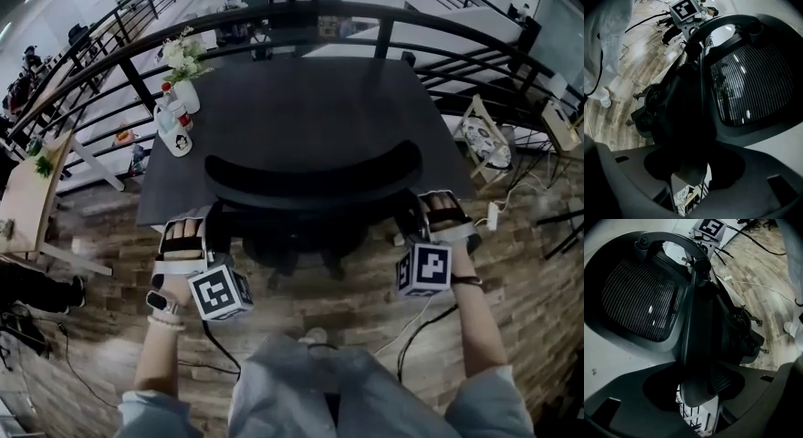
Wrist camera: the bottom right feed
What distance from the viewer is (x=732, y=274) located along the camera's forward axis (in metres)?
1.107

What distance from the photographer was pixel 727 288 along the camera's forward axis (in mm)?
697

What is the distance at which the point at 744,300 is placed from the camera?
2.808 ft

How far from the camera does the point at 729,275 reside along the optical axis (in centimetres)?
113.8

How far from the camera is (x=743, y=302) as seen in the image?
814 mm
